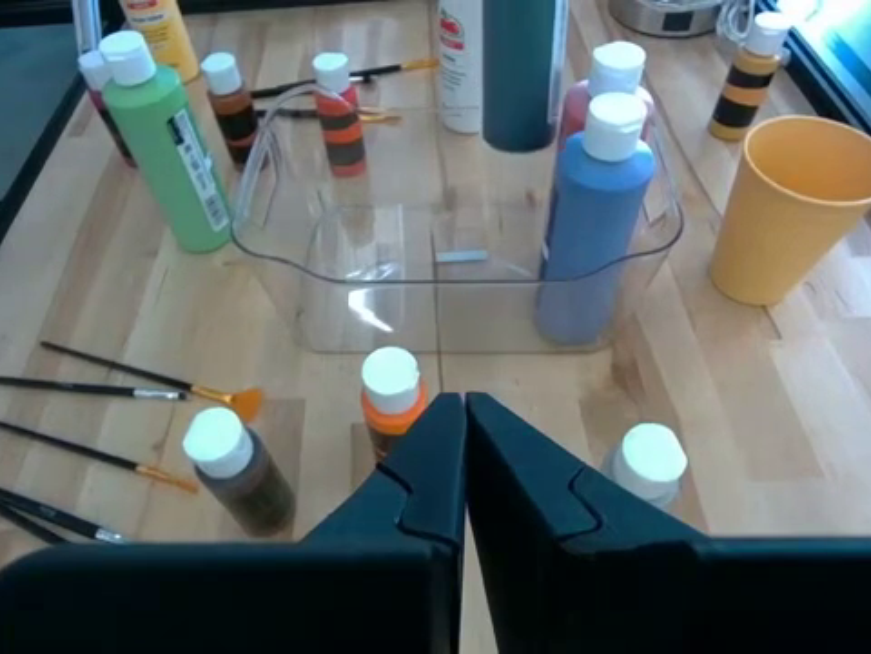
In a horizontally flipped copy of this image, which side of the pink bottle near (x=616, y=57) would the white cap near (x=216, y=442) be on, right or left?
right
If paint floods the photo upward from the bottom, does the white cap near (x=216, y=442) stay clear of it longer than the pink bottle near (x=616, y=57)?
no
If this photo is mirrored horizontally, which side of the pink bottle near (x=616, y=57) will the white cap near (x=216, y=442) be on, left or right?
right
